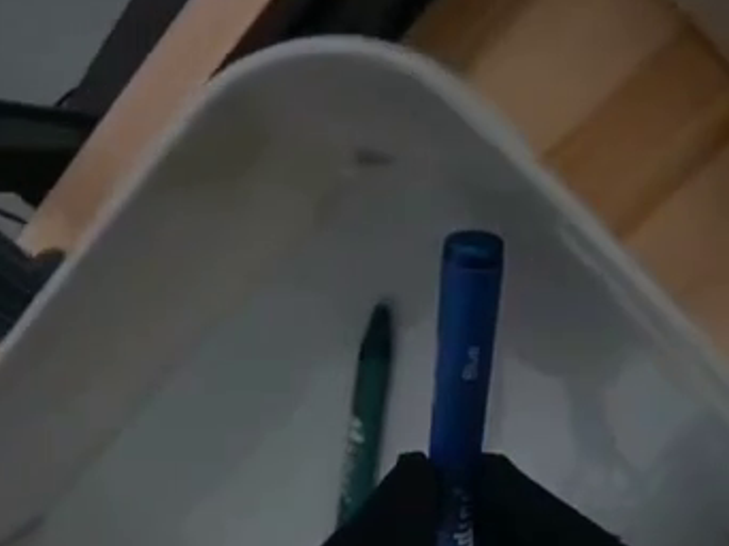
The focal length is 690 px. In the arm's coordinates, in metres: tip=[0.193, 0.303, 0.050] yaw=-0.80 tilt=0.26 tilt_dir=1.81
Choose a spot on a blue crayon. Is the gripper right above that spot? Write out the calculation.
Blue crayon: pixel (465, 350)
Going straight down, the gripper lands at: (501, 400)
Error right in the picture: about 0.002 m
Error up in the picture: about 0.026 m
Picture right, in the arm's axes = (cos(yaw), sin(yaw)) = (cos(-0.80), sin(-0.80)) = (0.697, -0.717)
Picture up, in the arm's axes = (-sin(yaw), cos(yaw)) = (0.717, 0.697)
Move = error right * picture right + error up * picture up = 0.002 * (0.697, -0.717) + 0.026 * (0.717, 0.697) = (0.020, 0.017) m
Goal = tip + move = (0.193, 0.303) + (0.020, 0.017) = (0.213, 0.320) m
Length of the move = sqrt(0.020^2 + 0.017^2) = 0.026 m
Lined up (within 0.02 m)? 0.026 >= 0.02, so no
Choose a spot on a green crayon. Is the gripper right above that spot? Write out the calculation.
Green crayon: pixel (363, 412)
Going straight down, the gripper lands at: (501, 400)
Error right in the picture: about -0.034 m
Error up in the picture: about -0.003 m
Picture right, in the arm's axes = (cos(yaw), sin(yaw)) = (cos(-0.80), sin(-0.80)) = (0.697, -0.717)
Picture up, in the arm's axes = (-sin(yaw), cos(yaw)) = (0.717, 0.697)
Move = error right * picture right + error up * picture up = -0.034 * (0.697, -0.717) + (-0.003) * (0.717, 0.697) = (-0.026, 0.022) m
Goal = tip + move = (0.193, 0.303) + (-0.026, 0.022) = (0.167, 0.325) m
Length of the move = sqrt((-0.026)^2 + 0.022^2) = 0.034 m
Lined up (within 0.02 m)? 0.034 >= 0.02, so no
